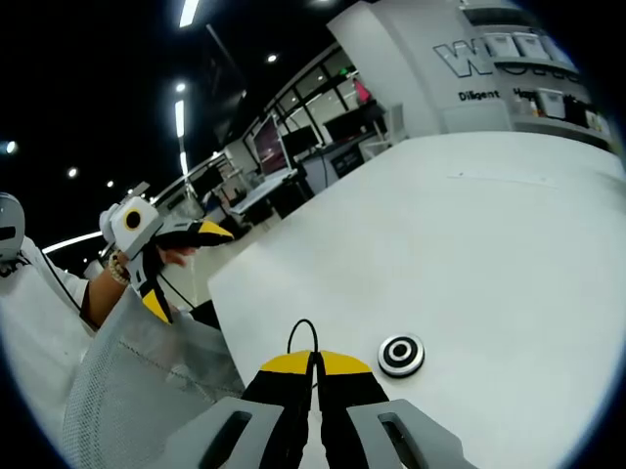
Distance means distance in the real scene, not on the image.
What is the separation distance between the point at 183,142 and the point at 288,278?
463.1 centimetres

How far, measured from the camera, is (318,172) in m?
2.112

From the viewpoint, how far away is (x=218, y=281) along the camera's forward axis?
1.676ft

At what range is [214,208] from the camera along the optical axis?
11.863ft

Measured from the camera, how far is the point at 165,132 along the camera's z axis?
257.4cm

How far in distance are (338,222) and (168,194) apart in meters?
5.719

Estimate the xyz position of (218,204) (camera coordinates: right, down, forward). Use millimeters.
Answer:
(-1877, -835, 3624)

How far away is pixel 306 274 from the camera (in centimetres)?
35.4

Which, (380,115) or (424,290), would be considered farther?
(380,115)

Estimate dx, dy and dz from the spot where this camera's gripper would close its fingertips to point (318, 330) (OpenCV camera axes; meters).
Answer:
(-0.001, 0.040, 0.114)

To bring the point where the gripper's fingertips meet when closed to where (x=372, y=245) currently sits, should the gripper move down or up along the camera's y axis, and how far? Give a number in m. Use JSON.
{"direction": "up", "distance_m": 0.065}

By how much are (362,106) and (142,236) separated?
2554 mm

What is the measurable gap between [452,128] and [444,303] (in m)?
1.147

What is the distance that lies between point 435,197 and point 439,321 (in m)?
0.284

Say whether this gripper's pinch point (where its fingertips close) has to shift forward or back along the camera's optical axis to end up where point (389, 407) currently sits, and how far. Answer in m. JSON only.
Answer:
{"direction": "back", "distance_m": 0.078}

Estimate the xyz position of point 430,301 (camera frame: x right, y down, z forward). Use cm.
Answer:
(12.5, 5.9, 19.6)

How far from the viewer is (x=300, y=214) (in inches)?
25.05

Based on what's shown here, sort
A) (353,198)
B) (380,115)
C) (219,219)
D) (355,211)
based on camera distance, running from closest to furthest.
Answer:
(355,211)
(353,198)
(380,115)
(219,219)

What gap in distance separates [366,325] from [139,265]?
28.9 centimetres

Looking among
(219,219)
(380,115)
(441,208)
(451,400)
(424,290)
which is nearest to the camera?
(451,400)

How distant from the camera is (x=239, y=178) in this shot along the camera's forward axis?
4.372 metres

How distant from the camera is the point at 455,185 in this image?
36.2 centimetres

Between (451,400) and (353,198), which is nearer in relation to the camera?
(451,400)

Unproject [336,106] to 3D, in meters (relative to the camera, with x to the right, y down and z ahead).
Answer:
(0.393, -2.641, 3.211)

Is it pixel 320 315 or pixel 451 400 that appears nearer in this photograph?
pixel 451 400

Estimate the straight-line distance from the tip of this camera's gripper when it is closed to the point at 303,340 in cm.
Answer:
12.3

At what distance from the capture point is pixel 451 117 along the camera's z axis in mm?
789
